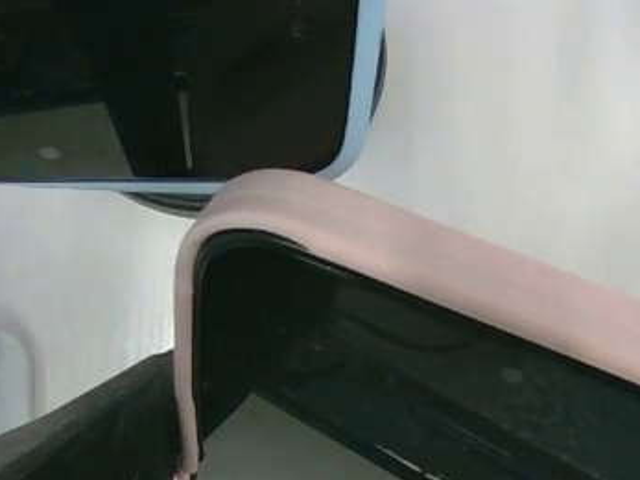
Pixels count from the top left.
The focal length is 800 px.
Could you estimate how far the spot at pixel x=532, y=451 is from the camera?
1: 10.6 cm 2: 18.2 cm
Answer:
1
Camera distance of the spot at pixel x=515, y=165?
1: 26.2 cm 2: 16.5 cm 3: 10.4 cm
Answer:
1
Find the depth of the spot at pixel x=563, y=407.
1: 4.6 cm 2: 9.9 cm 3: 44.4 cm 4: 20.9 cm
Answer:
2
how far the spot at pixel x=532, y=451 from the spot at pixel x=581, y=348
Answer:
2.2 cm.
